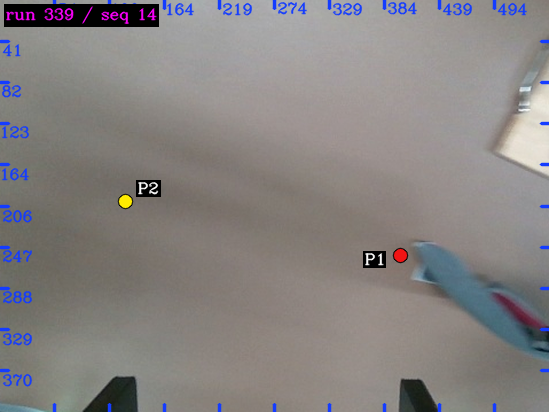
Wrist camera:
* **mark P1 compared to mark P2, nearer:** mark P2
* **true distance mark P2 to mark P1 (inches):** 15.5
